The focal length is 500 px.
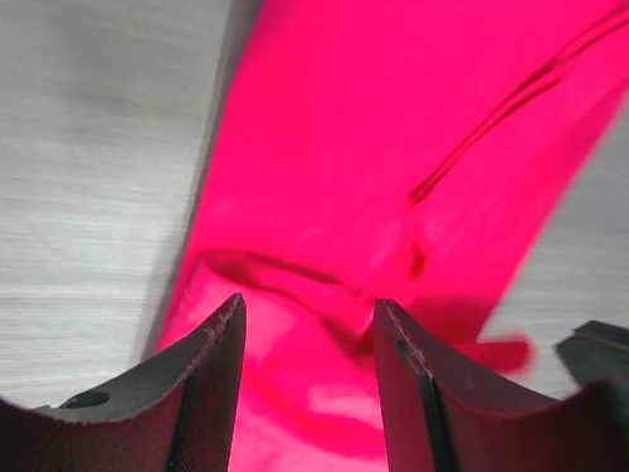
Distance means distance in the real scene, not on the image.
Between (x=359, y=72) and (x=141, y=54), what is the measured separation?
0.087 meters

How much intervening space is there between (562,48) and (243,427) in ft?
0.882

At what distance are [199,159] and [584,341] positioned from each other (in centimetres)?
18.1

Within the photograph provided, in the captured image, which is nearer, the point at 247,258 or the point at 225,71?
the point at 225,71

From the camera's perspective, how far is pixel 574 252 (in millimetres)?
329

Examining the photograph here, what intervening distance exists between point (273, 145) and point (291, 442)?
194mm

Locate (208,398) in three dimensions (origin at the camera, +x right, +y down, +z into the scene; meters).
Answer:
(-0.019, 0.029, 0.090)

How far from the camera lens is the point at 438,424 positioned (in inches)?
2.73

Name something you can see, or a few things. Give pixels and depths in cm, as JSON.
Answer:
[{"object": "cloth", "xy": [424, 123], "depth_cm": 23.5}]

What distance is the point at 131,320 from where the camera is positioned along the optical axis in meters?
0.229

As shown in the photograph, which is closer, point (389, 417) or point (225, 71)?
point (389, 417)

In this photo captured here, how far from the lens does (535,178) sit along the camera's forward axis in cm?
28.1

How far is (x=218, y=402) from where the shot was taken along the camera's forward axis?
98mm

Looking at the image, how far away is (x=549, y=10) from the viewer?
22.9 cm

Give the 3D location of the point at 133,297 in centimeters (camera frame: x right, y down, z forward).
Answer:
(-8.1, 2.8, 22.4)

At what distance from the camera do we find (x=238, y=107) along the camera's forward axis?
19.8 cm

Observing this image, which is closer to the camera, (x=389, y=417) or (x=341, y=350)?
(x=389, y=417)

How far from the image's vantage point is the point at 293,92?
20.4 centimetres
